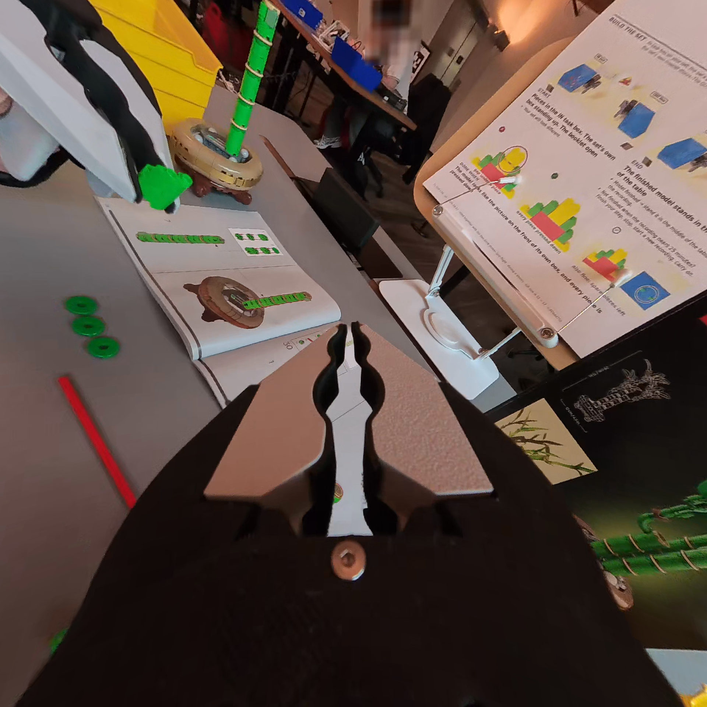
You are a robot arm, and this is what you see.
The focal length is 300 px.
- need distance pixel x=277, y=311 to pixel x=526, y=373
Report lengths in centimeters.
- Around 268.4 cm.
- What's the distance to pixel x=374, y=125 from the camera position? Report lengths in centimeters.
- I'd say 212.2 cm.
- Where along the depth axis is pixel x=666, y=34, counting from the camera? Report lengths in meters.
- The depth is 0.287 m.
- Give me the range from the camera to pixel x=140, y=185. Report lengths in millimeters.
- Close to 133 mm.
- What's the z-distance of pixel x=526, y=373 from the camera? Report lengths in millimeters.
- Somewhere near 2493 mm.
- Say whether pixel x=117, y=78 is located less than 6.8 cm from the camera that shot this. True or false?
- False
